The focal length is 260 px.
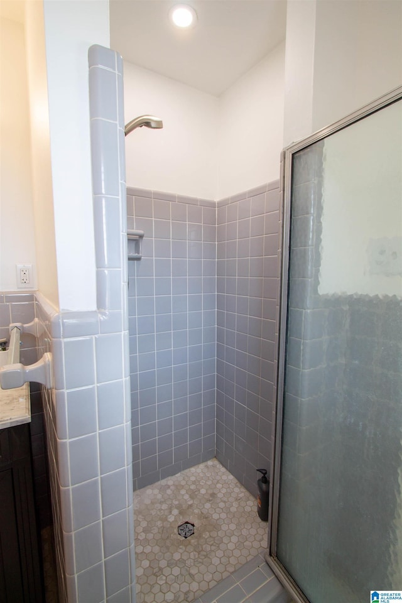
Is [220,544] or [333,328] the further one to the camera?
[220,544]

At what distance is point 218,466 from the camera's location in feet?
6.08

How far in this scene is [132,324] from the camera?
154 centimetres

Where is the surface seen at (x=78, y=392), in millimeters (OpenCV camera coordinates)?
(-278, 206, 587)

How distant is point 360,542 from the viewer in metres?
0.87

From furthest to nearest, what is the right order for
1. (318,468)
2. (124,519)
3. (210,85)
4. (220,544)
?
(210,85) > (220,544) > (318,468) > (124,519)

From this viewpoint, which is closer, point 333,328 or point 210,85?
point 333,328

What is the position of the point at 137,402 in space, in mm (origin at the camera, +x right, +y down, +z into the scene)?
(-393, 622, 1594)

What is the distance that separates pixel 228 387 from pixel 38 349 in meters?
1.17

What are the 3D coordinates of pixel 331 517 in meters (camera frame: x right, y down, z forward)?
(0.49, 0.80, 0.96)

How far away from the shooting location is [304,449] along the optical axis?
1.06 meters

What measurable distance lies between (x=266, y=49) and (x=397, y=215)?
48.8 inches

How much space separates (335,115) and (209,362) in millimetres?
1520

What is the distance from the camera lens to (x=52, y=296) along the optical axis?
0.72m

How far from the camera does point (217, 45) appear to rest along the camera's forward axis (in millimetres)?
1323

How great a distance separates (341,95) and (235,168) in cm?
66

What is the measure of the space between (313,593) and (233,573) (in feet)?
1.10

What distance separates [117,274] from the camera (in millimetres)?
621

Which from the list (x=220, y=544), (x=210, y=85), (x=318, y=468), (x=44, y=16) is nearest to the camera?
(x=44, y=16)

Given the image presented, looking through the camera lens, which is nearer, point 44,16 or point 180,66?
point 44,16

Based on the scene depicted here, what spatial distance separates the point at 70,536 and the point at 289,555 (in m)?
1.02

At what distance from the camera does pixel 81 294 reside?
0.60m

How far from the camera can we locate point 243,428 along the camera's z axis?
5.40ft
